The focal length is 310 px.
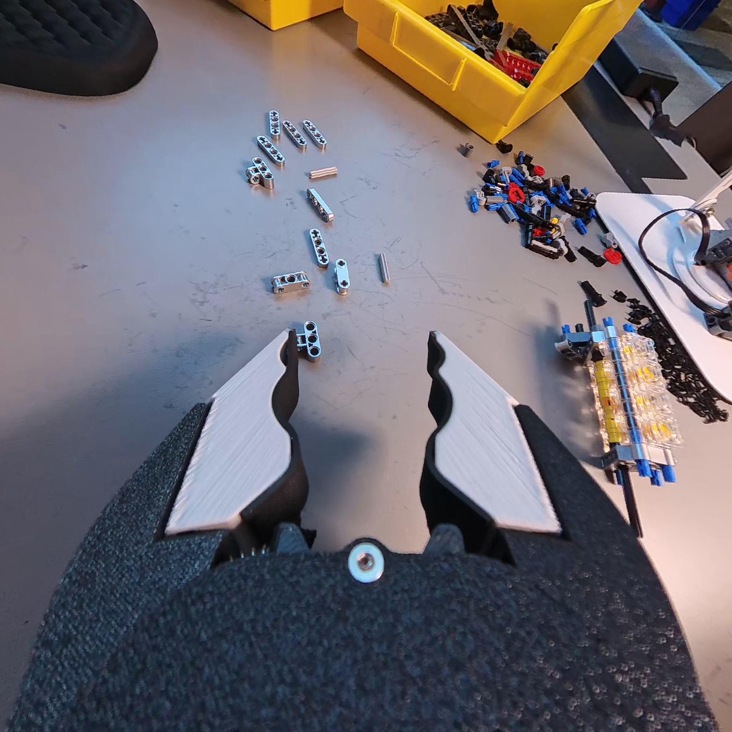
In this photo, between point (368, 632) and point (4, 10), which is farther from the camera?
point (4, 10)

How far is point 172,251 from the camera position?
189 mm

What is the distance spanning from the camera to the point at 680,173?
374mm

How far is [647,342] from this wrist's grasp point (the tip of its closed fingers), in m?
0.168

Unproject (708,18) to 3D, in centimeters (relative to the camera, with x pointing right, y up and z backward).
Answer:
(383.5, 388.7, -343.5)

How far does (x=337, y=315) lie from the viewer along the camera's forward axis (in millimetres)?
195

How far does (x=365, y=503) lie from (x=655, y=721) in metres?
0.125

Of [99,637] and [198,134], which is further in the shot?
[198,134]

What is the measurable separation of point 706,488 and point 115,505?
309 millimetres

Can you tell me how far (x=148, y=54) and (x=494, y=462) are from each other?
380 millimetres

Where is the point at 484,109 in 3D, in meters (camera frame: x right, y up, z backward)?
(0.109, 0.236, -0.282)

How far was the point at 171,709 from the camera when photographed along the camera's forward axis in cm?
3.8

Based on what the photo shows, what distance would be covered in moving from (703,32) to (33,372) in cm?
601.8

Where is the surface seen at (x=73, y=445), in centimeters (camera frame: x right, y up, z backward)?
(-13.2, -3.6, -13.9)

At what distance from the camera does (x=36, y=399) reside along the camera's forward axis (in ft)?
0.469

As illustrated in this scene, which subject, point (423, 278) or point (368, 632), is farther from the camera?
point (423, 278)

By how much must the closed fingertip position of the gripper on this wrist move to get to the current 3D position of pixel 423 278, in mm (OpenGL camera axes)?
(41, 49, -69)

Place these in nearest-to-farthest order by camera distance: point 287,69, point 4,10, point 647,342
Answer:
point 647,342 < point 4,10 < point 287,69

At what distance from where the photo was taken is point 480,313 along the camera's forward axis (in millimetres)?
220

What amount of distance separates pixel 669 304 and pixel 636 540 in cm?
30.1

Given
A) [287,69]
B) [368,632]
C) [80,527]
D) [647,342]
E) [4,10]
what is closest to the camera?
[368,632]

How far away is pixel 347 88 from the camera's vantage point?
299mm

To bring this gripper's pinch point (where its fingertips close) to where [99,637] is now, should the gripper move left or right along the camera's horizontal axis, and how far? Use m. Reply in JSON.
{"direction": "left", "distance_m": 0.040}

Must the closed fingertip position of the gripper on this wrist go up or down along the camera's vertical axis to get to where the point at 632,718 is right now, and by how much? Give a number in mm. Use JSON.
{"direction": "down", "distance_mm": 57}

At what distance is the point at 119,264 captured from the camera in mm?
178

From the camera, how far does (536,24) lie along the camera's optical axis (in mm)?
413

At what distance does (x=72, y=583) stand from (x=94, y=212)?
221mm
